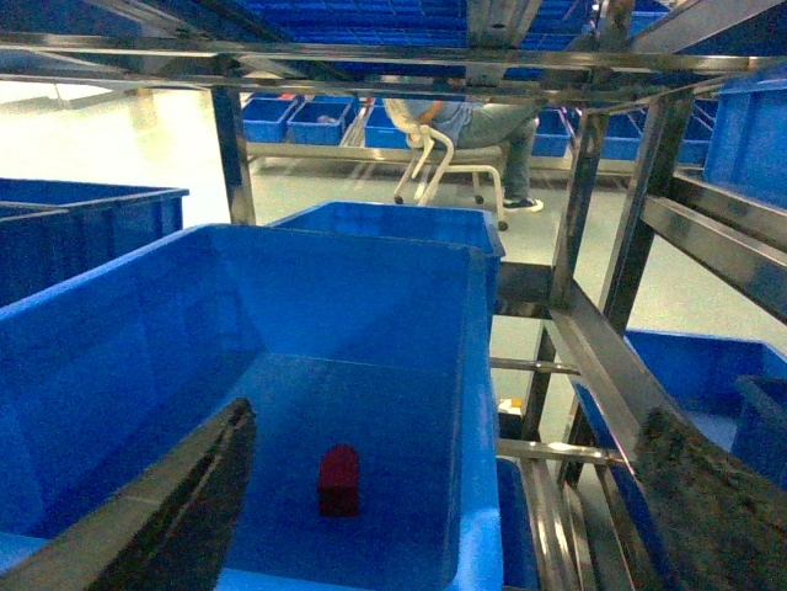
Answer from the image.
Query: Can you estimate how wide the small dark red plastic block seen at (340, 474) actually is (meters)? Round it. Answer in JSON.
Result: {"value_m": 0.03}
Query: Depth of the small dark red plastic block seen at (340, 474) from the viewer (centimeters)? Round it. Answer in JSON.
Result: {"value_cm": 38}
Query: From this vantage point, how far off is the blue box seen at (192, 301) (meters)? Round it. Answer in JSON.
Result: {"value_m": 0.54}
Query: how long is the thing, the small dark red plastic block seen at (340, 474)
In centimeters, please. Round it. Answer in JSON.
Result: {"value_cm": 5}
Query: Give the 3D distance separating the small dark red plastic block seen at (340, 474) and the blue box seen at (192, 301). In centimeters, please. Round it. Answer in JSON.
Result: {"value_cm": 28}
